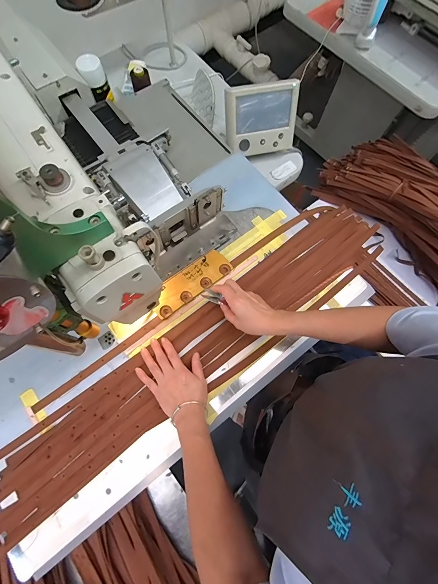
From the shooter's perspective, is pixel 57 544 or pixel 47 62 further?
pixel 47 62

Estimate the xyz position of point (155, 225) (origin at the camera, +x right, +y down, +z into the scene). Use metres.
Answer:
(-0.116, -0.121, 0.505)

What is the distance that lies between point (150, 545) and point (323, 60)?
1823mm

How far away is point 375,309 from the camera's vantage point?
431 millimetres

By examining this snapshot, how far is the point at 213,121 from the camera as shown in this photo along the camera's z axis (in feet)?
2.836

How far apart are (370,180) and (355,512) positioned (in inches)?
41.02

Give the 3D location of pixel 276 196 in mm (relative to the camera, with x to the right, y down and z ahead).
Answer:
(139, -232, 673)

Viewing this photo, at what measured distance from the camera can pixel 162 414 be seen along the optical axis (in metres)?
0.504

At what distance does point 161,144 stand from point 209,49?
175.6 cm

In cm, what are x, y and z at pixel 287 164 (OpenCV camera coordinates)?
(21.1, -39.0, 84.6)

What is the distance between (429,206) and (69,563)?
1.393 m

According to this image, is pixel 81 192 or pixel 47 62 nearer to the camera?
pixel 81 192

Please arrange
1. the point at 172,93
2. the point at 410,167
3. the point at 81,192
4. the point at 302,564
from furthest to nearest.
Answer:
1. the point at 410,167
2. the point at 172,93
3. the point at 81,192
4. the point at 302,564

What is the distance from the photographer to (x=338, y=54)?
3.580ft

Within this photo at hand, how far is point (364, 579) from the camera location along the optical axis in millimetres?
187

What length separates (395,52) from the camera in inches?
40.53

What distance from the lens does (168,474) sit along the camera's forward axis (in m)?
0.713

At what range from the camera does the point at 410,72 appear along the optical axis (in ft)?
3.283

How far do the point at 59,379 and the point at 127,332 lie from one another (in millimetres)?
150

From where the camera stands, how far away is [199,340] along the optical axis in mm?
560

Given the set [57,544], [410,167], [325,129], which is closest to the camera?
[57,544]

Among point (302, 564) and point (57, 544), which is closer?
point (302, 564)

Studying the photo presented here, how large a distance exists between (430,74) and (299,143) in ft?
2.682
